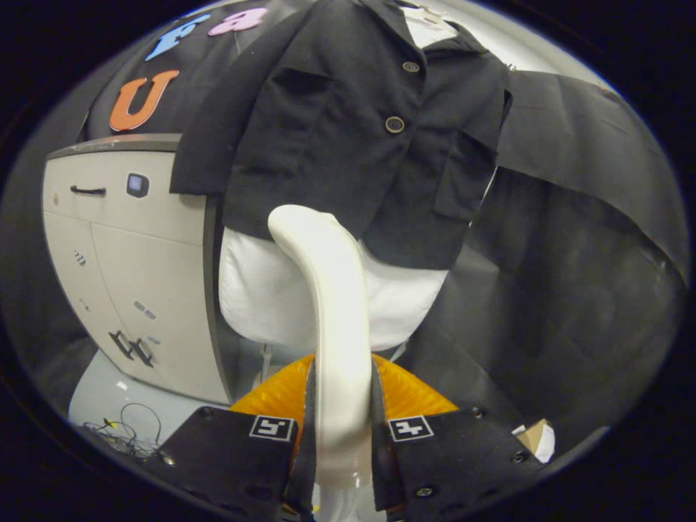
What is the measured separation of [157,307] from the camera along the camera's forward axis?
13.48 inches

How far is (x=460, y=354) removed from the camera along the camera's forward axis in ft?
2.854

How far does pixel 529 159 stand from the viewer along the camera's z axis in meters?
0.547

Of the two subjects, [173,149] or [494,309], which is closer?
[173,149]

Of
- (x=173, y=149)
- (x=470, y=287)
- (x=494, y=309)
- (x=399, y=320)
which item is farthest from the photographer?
(x=470, y=287)

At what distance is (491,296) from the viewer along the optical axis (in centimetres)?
78.8

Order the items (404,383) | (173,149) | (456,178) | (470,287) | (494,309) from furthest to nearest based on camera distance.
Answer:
(470,287) → (494,309) → (456,178) → (173,149) → (404,383)

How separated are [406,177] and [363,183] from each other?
0.209 feet

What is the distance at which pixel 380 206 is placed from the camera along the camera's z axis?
292mm

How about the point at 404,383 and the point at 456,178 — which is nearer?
the point at 404,383

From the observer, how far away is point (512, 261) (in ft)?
2.361

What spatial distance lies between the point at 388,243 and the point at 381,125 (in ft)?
0.595

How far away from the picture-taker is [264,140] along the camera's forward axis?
0.694 ft

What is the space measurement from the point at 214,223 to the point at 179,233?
6.4 cm

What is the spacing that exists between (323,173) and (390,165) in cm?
8.3

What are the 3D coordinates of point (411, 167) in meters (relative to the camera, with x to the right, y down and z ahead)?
(0.083, -0.141, 0.276)

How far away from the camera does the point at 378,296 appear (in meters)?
0.355

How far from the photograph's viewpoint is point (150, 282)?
0.310 metres

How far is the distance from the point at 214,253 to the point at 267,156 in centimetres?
18.7

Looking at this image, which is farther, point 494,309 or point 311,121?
point 494,309

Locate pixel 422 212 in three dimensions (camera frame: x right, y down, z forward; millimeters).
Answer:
(105, -79, 312)

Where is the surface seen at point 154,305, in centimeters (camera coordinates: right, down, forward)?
(-39.1, 10.1, 34.0)

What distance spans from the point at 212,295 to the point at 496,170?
1123 millimetres
